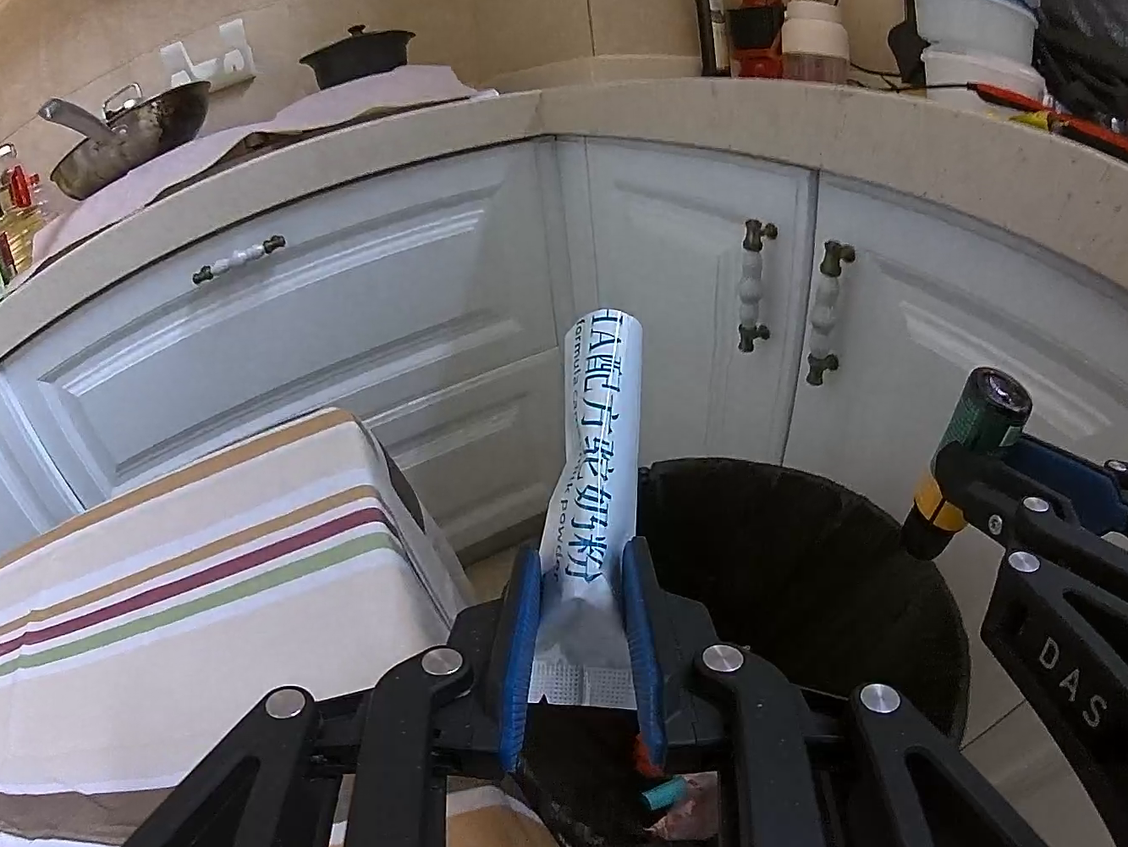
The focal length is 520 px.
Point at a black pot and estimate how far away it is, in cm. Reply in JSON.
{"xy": [368, 52], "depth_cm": 60.6}
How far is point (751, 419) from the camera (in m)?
0.50
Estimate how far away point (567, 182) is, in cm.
62.7
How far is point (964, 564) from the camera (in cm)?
31.3
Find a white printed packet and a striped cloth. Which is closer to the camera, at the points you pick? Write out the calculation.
White printed packet: pixel (594, 507), depth ≈ 11.8 cm
Striped cloth: pixel (194, 638), depth ≈ 18.6 cm
Comparison: 11.8 < 18.6
Closer: white printed packet
